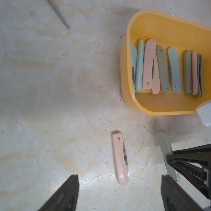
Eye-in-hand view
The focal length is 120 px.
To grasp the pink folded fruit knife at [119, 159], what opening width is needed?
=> approx. 2.7 cm
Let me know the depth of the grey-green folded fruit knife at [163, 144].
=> approx. 23.9 cm
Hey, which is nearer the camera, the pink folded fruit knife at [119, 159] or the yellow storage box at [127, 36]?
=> the yellow storage box
